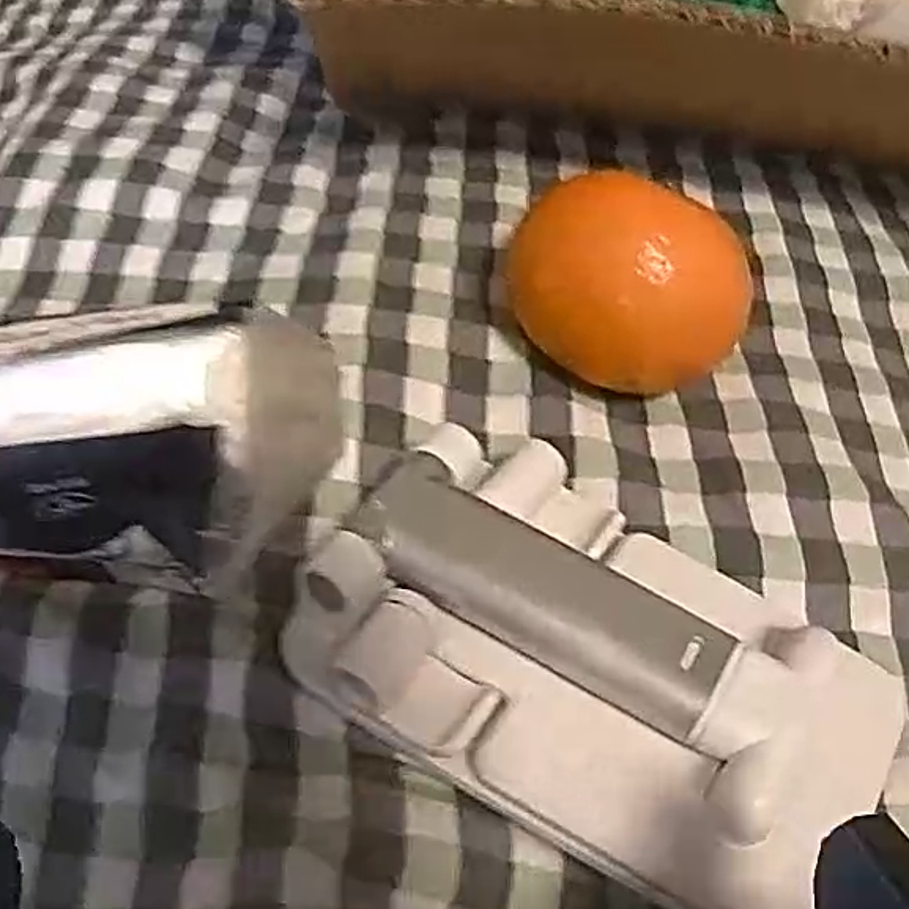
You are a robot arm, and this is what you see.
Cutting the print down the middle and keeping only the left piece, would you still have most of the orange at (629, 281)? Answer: no
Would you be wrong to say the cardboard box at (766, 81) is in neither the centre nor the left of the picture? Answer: no
